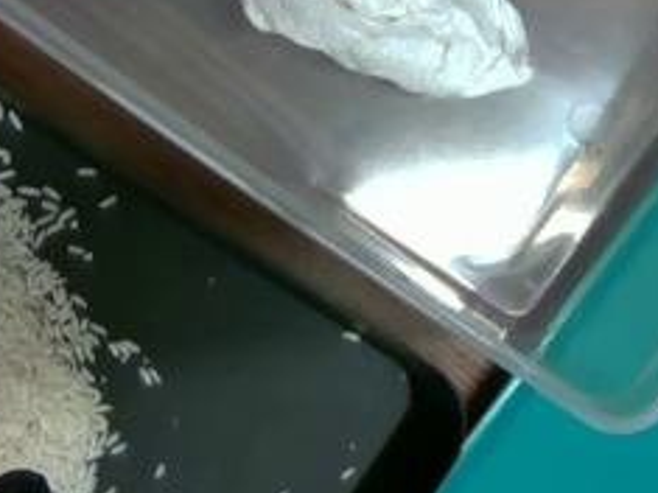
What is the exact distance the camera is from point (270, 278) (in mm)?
334

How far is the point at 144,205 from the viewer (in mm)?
327

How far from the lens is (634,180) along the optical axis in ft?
1.11

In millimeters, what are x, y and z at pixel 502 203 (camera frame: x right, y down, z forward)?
(66, -16, 339)

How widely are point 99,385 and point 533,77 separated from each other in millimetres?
189

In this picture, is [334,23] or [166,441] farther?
[166,441]

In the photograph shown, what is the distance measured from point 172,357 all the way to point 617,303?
0.16 metres

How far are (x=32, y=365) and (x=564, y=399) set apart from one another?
7.10 inches

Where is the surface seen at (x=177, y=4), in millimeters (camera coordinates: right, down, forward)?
(-49, -82, 319)

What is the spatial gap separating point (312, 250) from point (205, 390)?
61mm

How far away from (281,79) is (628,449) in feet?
0.65

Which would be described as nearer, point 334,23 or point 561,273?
point 334,23

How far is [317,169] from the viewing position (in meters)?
0.33

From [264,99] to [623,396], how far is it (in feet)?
0.52

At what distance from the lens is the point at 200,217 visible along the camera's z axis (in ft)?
1.07

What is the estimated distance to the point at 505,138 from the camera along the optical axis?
33.7 cm

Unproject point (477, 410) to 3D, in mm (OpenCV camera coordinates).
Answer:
(58, 63, 349)

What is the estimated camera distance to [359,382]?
1.122ft

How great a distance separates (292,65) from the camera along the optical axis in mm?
325

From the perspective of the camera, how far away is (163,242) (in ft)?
1.08
